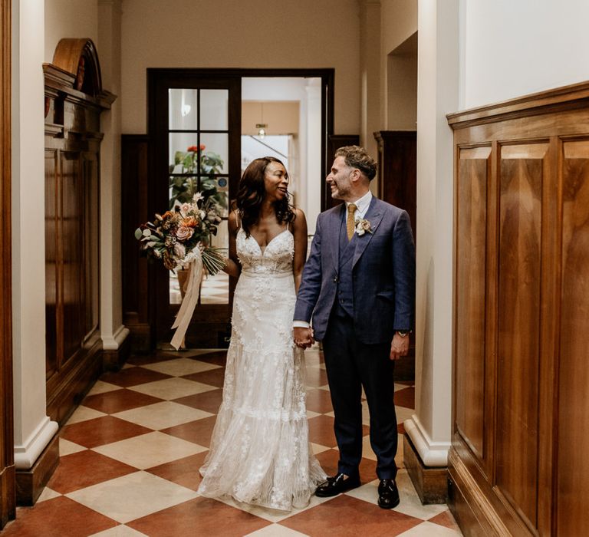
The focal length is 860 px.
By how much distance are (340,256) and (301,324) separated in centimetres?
40

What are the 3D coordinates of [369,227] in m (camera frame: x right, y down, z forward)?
(0.36, -0.20, 4.16)

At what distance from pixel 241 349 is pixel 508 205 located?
1816 millimetres

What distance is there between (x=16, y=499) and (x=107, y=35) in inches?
184

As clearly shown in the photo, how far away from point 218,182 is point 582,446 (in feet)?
20.5

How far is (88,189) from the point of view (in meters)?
7.02

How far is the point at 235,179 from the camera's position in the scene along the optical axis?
27.6ft

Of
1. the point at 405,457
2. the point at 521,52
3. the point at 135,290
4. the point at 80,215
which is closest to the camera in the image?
the point at 521,52

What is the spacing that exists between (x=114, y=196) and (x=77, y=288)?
1.43m

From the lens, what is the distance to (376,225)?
13.7 ft

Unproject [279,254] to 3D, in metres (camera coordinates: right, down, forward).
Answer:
(-0.08, -0.07, 4.49)

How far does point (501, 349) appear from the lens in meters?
3.39

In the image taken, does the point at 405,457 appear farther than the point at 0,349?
Yes

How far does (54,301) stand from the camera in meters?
5.68

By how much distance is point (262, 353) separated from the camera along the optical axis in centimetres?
447

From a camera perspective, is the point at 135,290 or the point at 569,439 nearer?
the point at 569,439

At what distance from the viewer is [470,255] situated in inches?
153

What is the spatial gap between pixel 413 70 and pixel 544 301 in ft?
15.5

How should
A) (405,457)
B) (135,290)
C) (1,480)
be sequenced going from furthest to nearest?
(135,290), (405,457), (1,480)

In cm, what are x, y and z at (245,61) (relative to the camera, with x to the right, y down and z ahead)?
(-47, -197, 822)

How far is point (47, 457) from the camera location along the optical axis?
15.1 feet

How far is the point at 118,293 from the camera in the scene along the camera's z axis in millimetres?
7953
